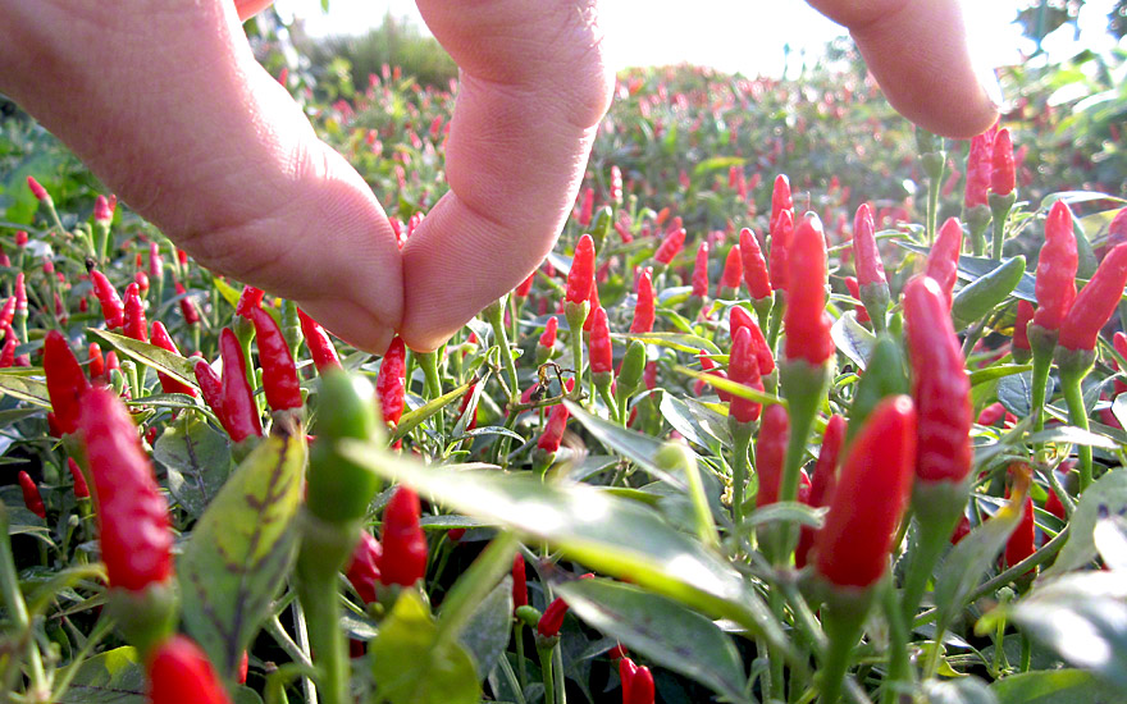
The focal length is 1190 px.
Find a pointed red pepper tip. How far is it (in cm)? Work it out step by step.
Position in the image: (870, 498)
Opposite edges: (839, 585), (903, 396)
Apparent size = sqrt((903 - 839)**2 + (585 - 396)**2) = 200 px
Physical size ~ 2.8 cm
Distance = focal length * physical size / apparent size = 1190 * 2.8 / 200 = 16.7 cm
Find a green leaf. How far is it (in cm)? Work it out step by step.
Position in the image: (588, 534)
Opposite edges: (342, 446), (788, 645)
Apparent size = sqrt((788 - 342)**2 + (645 - 446)**2) = 488 px
Physical size ~ 6.0 cm
Distance = focal length * physical size / apparent size = 1190 * 6.0 / 488 = 14.6 cm
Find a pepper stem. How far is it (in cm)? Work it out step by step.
Position in the image: (1077, 419)
Opposite edges: (1071, 369), (1087, 487)
Apparent size = sqrt((1087 - 1071)**2 + (487 - 369)**2) = 119 px
Physical size ~ 2.6 cm
Distance = focal length * physical size / apparent size = 1190 * 2.6 / 119 = 26.0 cm
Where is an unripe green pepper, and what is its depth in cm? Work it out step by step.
Position in the image: (325, 460)
Opposite edges: (336, 522), (347, 373)
Apparent size = sqrt((347 - 336)**2 + (522 - 373)**2) = 149 px
Physical size ~ 2.0 cm
Distance = focal length * physical size / apparent size = 1190 * 2.0 / 149 = 16.0 cm
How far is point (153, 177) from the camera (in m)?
0.281
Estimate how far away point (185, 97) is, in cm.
26.9
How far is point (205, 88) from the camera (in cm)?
27.2
